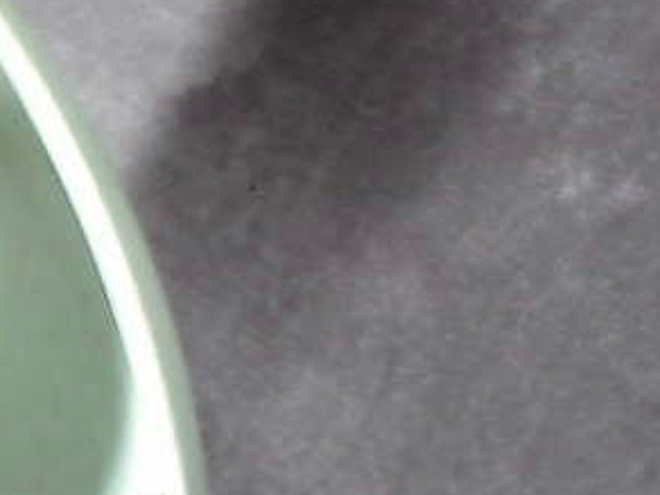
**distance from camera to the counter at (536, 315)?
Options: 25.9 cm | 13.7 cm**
25.9 cm

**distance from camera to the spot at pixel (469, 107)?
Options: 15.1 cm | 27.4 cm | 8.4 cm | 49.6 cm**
27.4 cm

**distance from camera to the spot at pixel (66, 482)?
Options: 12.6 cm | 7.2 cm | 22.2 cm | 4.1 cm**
12.6 cm

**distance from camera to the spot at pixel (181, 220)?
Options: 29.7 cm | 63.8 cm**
29.7 cm

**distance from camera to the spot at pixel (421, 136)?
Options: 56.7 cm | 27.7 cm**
27.7 cm

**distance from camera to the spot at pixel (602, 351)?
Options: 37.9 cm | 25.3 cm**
25.3 cm

